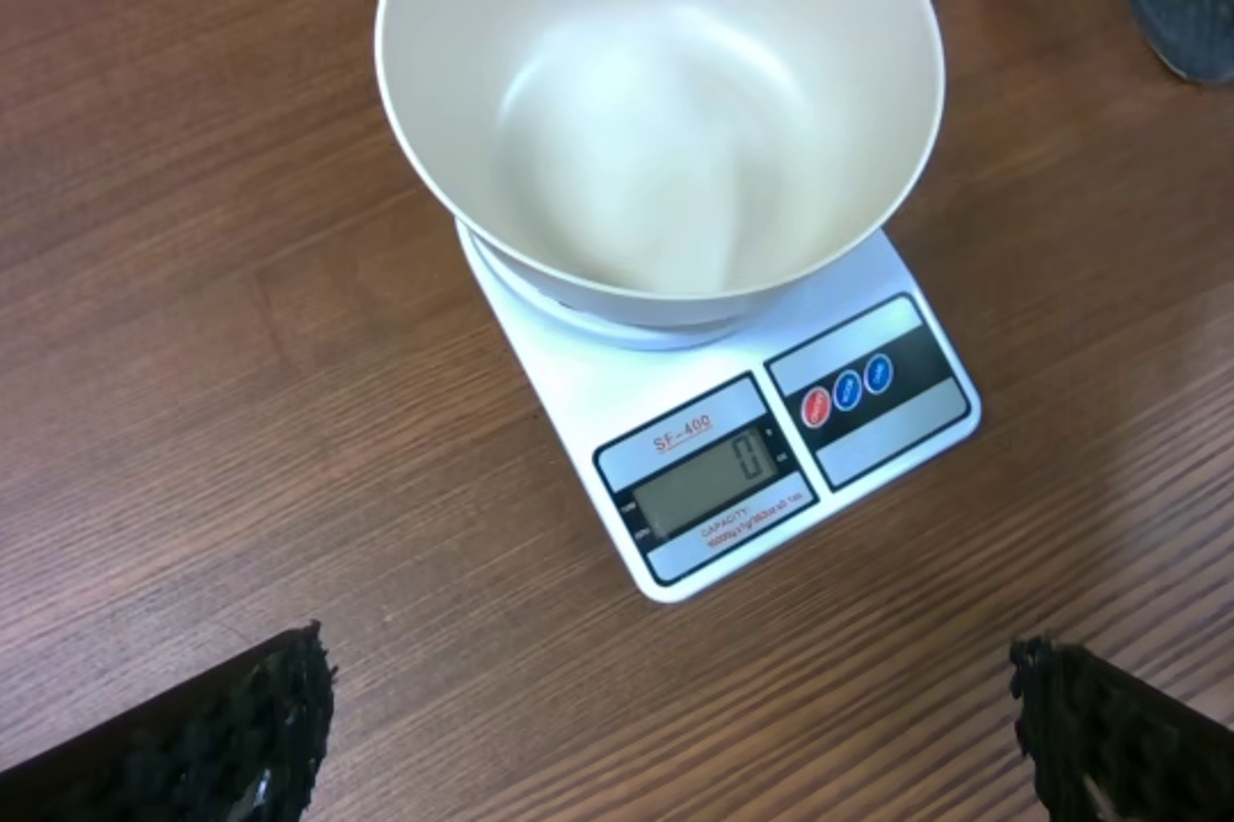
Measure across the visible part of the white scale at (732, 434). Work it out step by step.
Real size: about 14.9 cm
Opposite edges: (553, 424), (891, 246)
Size in pixels = sqrt((891 - 553)^2 + (424 - 246)^2) = 382 px
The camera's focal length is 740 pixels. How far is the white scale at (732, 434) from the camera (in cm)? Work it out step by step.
Distance from the camera = focal length * real size / size in pixels = 740 * 14.9 / 382 = 28.9 cm
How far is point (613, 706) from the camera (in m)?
0.27
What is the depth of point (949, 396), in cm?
28.8
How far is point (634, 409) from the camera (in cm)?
27.0
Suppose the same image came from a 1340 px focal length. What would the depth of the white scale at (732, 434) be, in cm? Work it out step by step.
Distance from the camera = focal length * real size / size in pixels = 1340 * 14.9 / 382 = 52.3 cm
